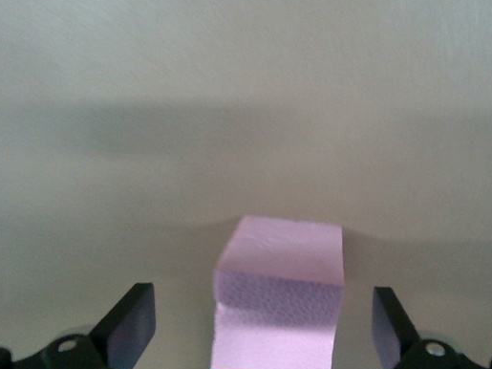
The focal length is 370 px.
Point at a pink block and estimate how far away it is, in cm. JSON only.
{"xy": [279, 300], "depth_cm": 17.0}
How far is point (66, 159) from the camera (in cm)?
23.2
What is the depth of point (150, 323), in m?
0.15
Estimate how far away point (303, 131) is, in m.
0.21
